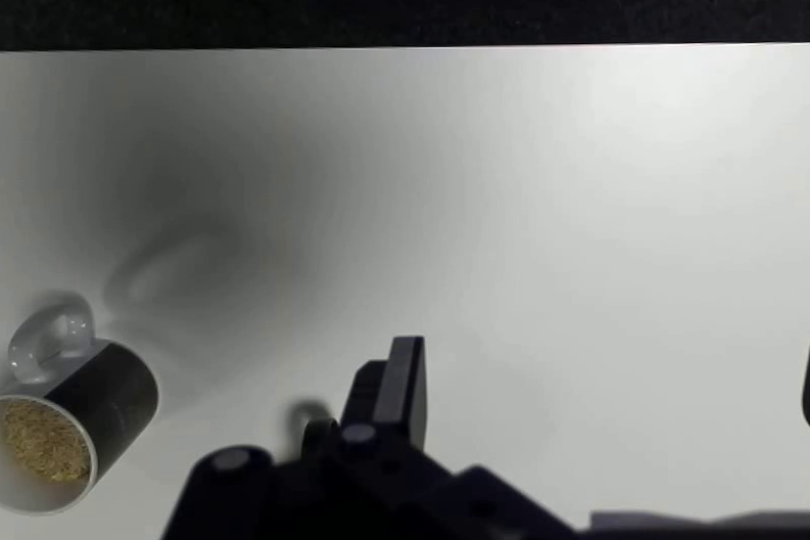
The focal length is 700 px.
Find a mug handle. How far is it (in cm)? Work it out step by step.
Location: (36, 329)
Opposite edges: (10, 368), (90, 312)
Size in pixels = √((90 − 10)² + (368 − 312)²) = 98 px
Physical size ≈ 7.4 cm
Depth = focal length × physical size ÷ size in pixels = 700 × 7.4 ÷ 98 = 52.9 cm
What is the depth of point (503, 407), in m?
0.561
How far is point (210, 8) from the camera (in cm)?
116.6
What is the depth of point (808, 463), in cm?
57.5
